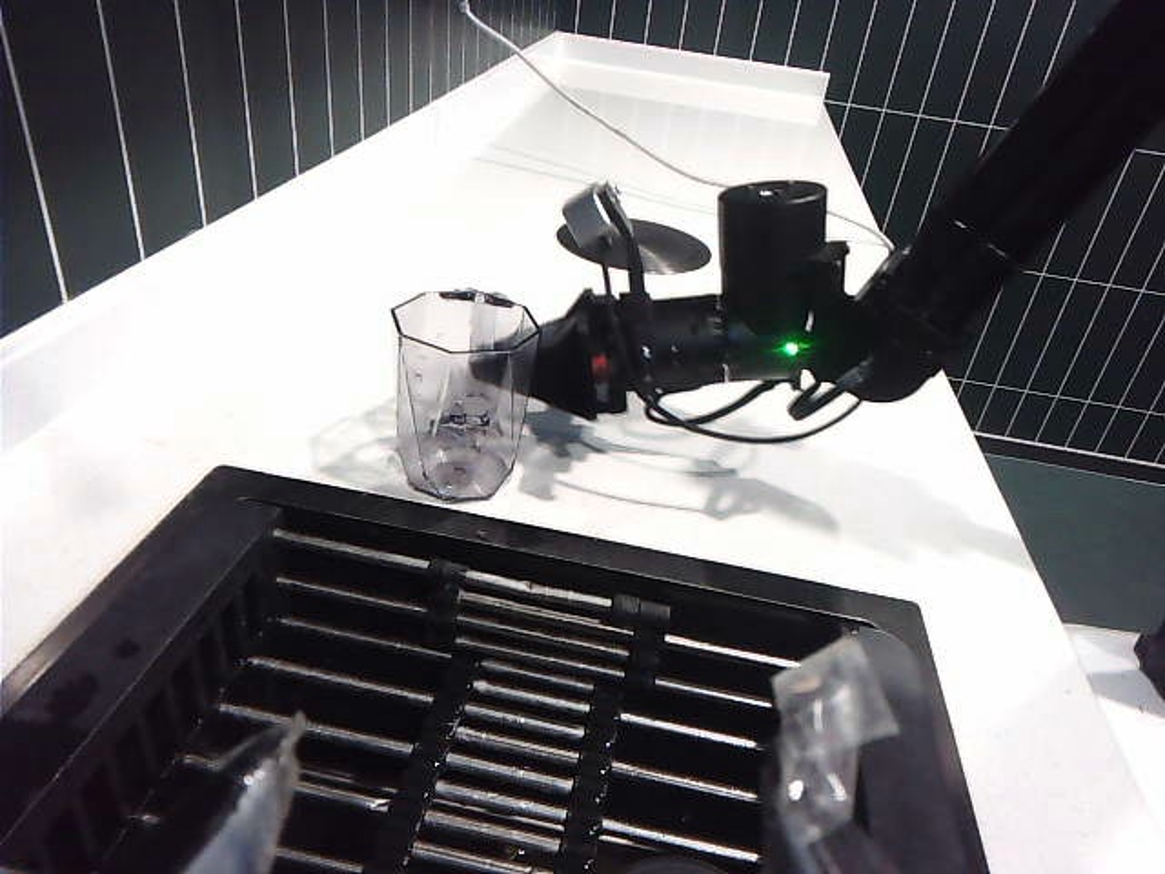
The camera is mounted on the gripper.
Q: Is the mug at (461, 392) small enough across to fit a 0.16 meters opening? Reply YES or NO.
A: YES
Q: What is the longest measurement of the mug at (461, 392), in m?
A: 0.121 meters
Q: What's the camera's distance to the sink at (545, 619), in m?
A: 0.437 meters
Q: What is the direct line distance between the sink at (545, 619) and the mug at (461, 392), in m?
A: 0.129 meters
